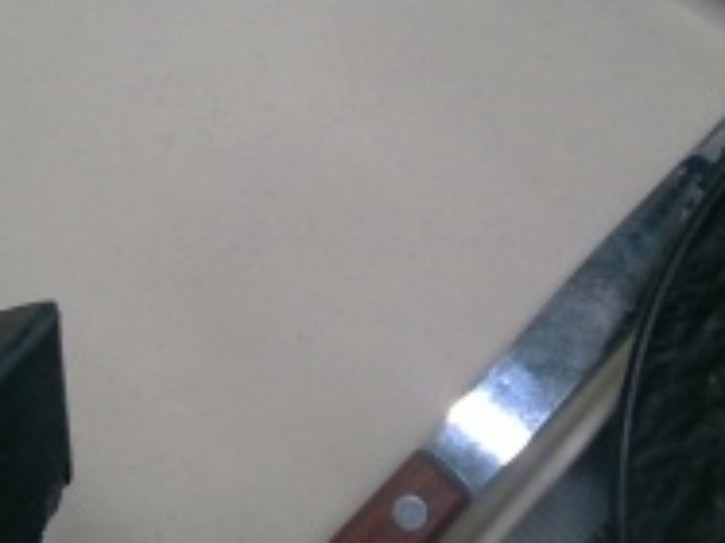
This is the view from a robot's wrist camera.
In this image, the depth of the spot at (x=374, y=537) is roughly 0.14 m.
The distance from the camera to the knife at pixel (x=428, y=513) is 0.14 m.
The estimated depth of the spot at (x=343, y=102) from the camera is 0.19 m.
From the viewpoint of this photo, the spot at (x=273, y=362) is 0.17 m away.
